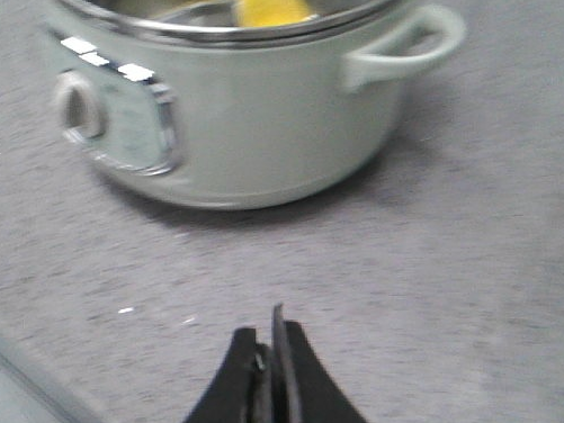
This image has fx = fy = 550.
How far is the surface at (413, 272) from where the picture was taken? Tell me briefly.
The surface at (413, 272) sits 35.3 centimeters from the camera.
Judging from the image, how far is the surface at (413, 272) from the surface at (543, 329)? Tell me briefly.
Measured in 3D, the distance from the surface at (413, 272) to the surface at (543, 329) is 7.8 centimeters.
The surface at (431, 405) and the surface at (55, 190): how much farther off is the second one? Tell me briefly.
The difference in camera distance, the surface at (55, 190) minus the surface at (431, 405), is 9.7 centimeters.
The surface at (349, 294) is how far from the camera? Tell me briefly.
The surface at (349, 294) appears at a camera distance of 33.9 centimeters.
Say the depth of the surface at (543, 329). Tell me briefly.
The distance from the camera to the surface at (543, 329) is 32.8 centimeters.
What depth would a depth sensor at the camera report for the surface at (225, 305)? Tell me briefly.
The depth of the surface at (225, 305) is 33.0 centimeters.
